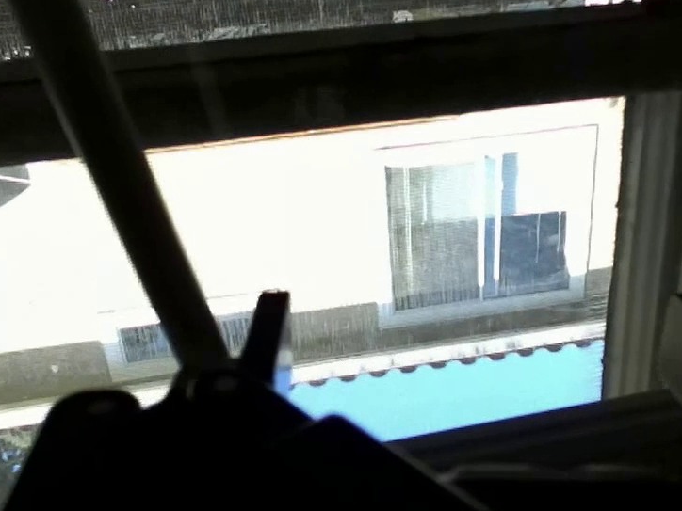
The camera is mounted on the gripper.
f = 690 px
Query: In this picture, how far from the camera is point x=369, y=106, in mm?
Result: Around 234 mm
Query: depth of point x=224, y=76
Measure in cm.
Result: Around 21.9 cm
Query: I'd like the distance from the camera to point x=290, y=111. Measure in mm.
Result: Around 227 mm
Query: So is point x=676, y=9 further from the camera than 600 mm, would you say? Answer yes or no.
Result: No
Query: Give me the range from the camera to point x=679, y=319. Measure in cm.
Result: Around 15.1 cm
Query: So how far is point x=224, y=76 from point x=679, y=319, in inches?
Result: Around 5.8 in
